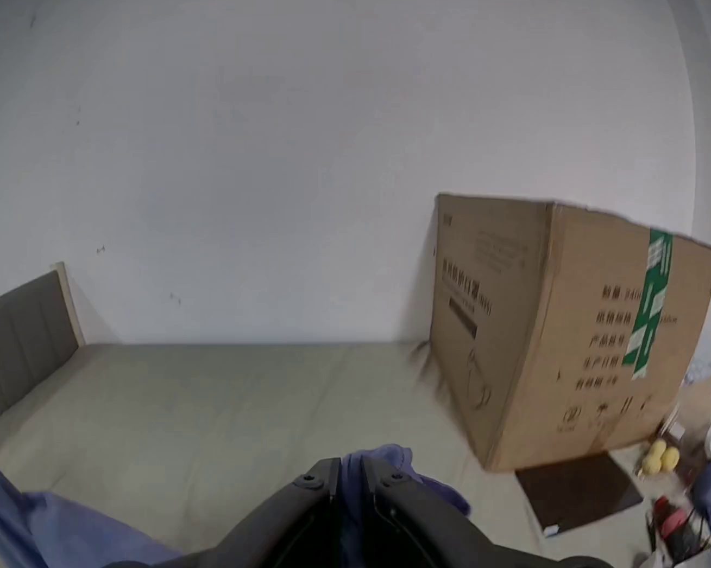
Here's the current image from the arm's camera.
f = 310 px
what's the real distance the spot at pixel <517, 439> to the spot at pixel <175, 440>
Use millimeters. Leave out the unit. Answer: 772
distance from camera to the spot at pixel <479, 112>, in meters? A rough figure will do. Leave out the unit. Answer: 0.89
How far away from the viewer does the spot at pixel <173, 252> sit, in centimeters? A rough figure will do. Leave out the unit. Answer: 98
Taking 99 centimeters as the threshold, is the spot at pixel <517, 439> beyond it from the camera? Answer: No.
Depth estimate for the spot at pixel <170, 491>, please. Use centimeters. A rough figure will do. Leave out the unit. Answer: 45
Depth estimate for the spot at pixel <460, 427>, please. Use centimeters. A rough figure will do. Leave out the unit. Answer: 67
